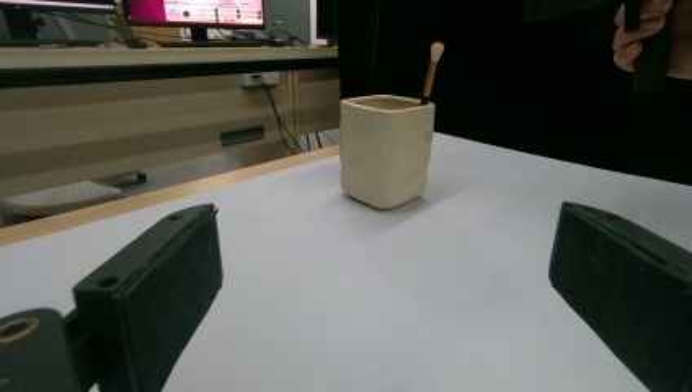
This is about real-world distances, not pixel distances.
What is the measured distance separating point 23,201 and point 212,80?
958mm

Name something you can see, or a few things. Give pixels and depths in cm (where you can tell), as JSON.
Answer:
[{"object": "orange handle", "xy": [430, 82]}, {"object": "cream square cup", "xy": [387, 151], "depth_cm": 34.7}]

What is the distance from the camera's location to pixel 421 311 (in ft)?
0.797

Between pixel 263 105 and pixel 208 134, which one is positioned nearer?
pixel 208 134

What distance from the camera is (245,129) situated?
1.547 metres

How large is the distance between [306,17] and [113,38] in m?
2.189

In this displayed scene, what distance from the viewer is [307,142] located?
1.832 meters

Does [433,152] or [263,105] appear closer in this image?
[433,152]

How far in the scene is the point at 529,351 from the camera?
0.693 feet

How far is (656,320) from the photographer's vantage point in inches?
2.52

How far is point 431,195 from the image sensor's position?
42.2cm

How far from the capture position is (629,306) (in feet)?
0.227

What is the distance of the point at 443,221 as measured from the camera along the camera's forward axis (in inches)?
14.25

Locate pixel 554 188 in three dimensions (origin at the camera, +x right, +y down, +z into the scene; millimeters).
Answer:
(262, -10, 445)

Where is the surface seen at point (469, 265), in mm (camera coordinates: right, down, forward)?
(102, 57, 293)

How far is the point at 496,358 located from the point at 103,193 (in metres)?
1.827

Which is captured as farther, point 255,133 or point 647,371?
point 255,133

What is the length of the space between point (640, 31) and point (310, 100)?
1.482 meters
